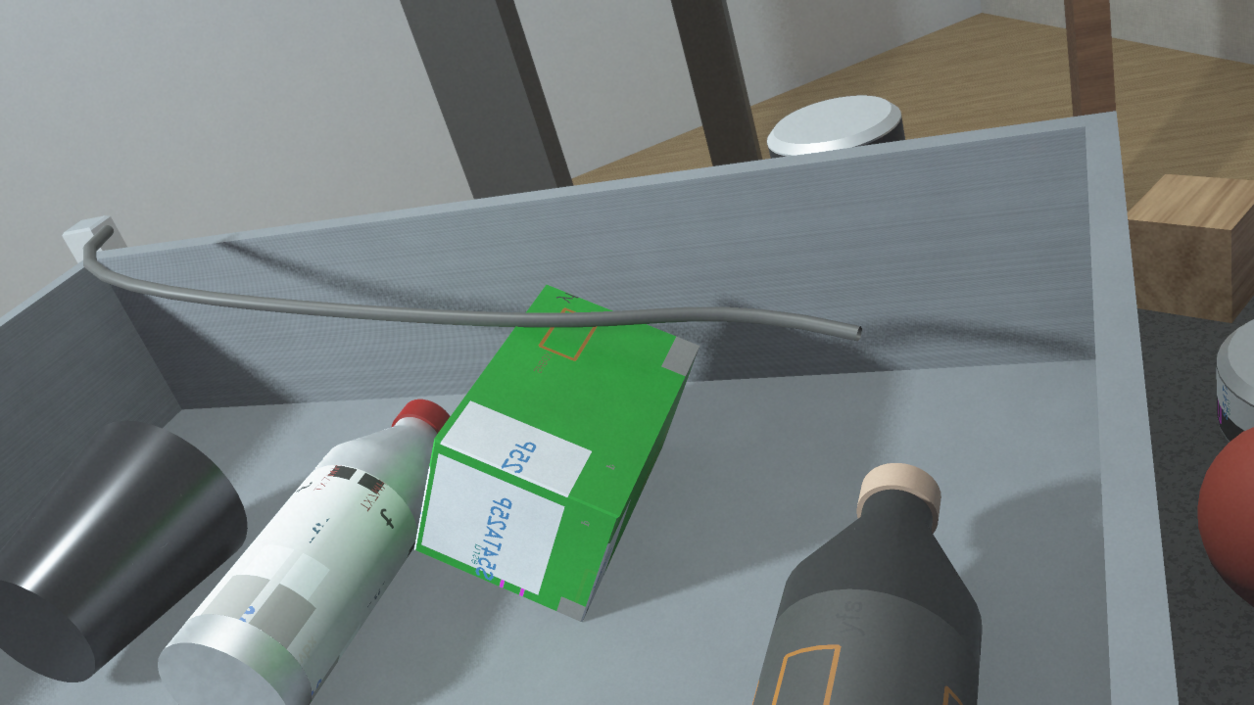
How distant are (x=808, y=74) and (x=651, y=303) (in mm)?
3477

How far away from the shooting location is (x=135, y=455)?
516mm

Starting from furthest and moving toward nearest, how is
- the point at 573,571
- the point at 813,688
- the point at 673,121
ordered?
1. the point at 673,121
2. the point at 573,571
3. the point at 813,688

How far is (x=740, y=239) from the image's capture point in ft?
1.769

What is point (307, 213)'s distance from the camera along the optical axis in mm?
3445

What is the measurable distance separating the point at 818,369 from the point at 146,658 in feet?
1.172

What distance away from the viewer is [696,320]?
489 millimetres

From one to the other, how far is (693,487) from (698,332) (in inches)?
3.77

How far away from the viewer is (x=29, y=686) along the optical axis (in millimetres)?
528

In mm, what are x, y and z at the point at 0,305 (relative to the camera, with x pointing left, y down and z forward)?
(1846, -140, 3238)

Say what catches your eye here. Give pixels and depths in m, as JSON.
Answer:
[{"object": "box", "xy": [553, 454], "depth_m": 0.434}]

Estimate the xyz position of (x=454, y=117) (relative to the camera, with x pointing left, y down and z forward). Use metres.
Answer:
(0.315, -0.427, 2.000)

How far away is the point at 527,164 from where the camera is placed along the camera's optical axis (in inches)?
79.41

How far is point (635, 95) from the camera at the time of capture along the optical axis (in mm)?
3669

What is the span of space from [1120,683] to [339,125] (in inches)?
133.33

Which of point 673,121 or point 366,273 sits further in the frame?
point 673,121

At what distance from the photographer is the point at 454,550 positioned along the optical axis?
1.505 feet

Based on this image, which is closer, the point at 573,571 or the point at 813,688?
the point at 813,688
